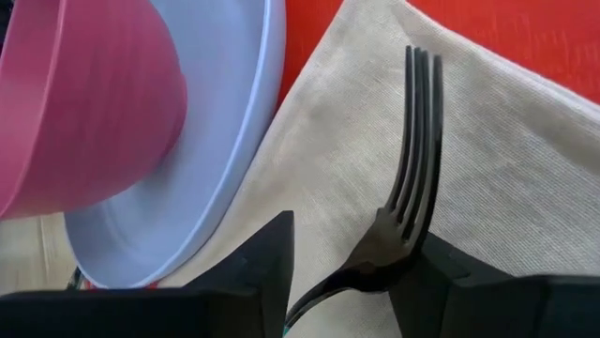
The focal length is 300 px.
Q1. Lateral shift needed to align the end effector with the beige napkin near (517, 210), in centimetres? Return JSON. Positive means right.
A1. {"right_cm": 5}

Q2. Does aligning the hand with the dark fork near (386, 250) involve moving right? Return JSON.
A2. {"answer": true}

